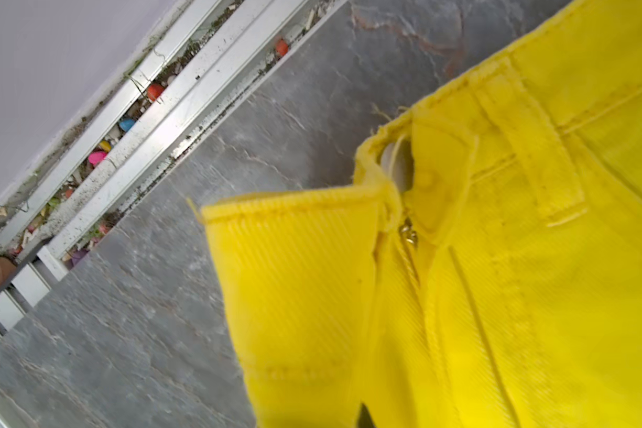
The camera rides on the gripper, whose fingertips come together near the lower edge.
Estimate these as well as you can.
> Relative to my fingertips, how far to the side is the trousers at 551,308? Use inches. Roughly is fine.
Best guess: 3 inches to the right.
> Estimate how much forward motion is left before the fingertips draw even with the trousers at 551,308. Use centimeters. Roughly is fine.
3 centimeters.
